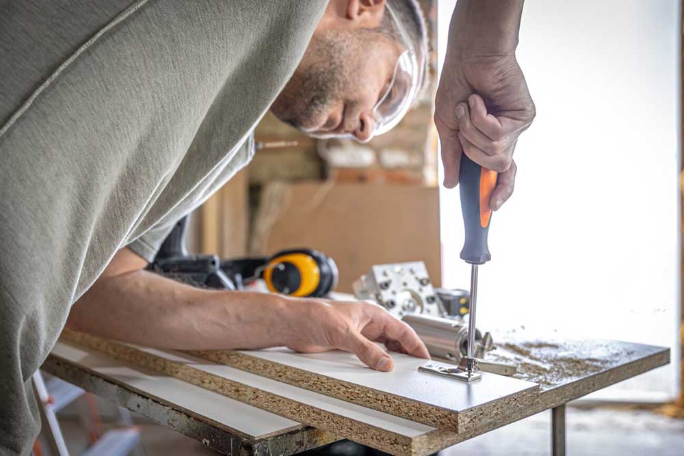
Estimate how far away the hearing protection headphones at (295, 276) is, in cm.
150.0
